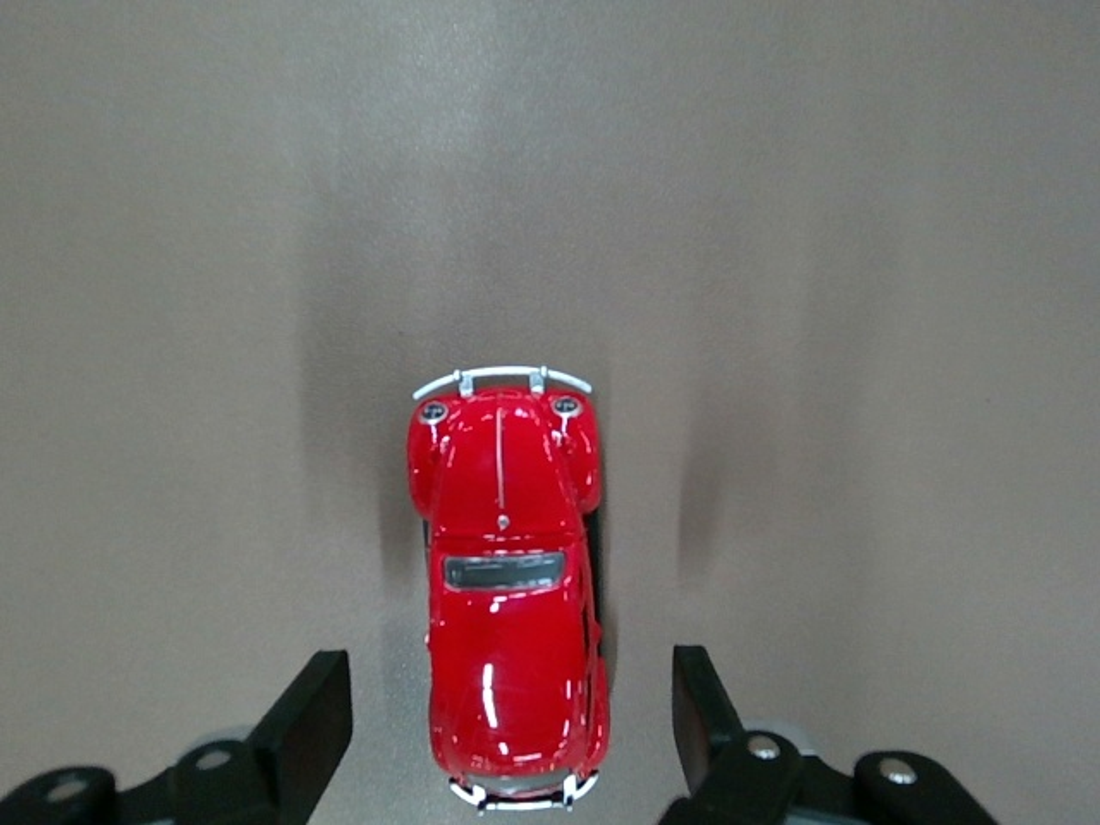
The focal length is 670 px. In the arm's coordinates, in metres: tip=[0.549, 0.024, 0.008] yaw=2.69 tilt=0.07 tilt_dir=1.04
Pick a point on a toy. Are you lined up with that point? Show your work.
Toy: at (507, 602)
Where the gripper would land: (513, 671)
Gap right in the picture ≈ 0.000 m
Gap up in the picture ≈ 0.027 m
Picture right, in the arm's axes = (cos(yaw), sin(yaw)) = (cos(2.69), sin(2.69)) = (-0.900, 0.436)
Picture up, in the arm's axes = (-sin(yaw), cos(yaw)) = (-0.436, -0.900)
Move = gap right · picture right + gap up · picture up = 0.000 · (-0.900, 0.436) + 0.027 · (-0.436, -0.900) = (-0.012, -0.024) m
Goal = tip + move = (0.549, 0.024) + (-0.012, -0.024) = (0.537, 0.000) m
Distance to move = √((-0.012)² + (-0.024)²) = 0.027 m
Lined up (within 0.02 m)? 0.027 ≥ 0.02, so no
